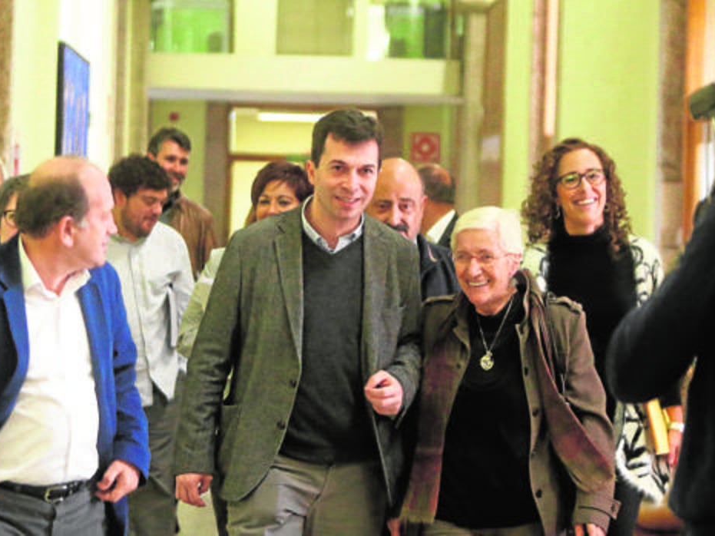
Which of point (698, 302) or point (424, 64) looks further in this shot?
point (424, 64)

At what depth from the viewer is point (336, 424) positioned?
136 inches

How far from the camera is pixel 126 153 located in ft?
46.5

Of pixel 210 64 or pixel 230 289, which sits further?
pixel 210 64

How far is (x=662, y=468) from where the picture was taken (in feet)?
14.0

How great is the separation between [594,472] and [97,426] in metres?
1.36

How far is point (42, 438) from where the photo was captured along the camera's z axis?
9.67 ft

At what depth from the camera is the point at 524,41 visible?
1368 centimetres

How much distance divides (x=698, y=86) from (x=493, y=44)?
248 inches

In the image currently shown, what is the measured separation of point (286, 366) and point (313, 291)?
9.2 inches

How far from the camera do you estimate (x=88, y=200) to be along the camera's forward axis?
9.90 ft

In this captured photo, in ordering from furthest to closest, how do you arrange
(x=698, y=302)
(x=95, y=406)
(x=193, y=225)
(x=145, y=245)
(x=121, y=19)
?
(x=121, y=19) > (x=193, y=225) > (x=145, y=245) > (x=95, y=406) > (x=698, y=302)

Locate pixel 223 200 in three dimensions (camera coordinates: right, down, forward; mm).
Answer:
(-2070, -1035, 19447)

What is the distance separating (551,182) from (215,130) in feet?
51.0

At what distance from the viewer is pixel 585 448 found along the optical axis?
3.50 m

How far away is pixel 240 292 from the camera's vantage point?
11.7 feet

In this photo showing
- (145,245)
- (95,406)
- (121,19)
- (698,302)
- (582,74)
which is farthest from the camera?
(121,19)

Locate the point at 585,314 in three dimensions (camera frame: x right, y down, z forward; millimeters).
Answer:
(742, 151, 4133)

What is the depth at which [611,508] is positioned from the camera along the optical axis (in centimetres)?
355

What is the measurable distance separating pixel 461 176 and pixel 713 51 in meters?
6.88

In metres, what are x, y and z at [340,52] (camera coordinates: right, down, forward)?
(-0.22, -2.85, 16.73)

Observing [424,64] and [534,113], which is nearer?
[534,113]

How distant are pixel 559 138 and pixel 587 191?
25.6 feet
